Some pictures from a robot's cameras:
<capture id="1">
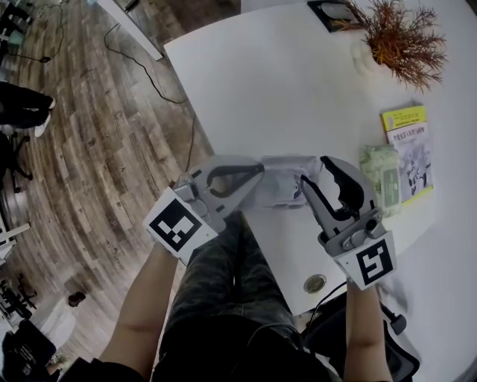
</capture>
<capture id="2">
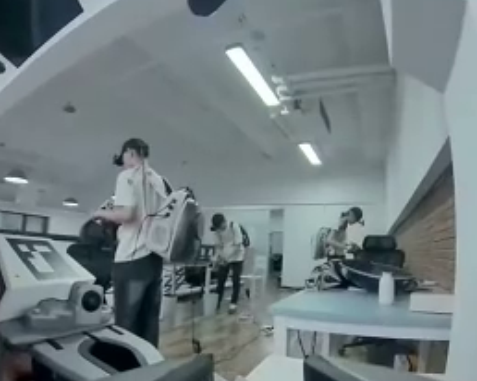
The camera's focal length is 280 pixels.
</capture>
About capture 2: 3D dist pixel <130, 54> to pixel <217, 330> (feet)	11.0
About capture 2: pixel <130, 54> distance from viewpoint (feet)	10.0
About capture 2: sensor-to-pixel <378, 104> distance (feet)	11.2
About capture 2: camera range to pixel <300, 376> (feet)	1.2
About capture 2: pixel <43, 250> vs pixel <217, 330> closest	pixel <43, 250>
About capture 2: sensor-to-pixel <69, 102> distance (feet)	12.8
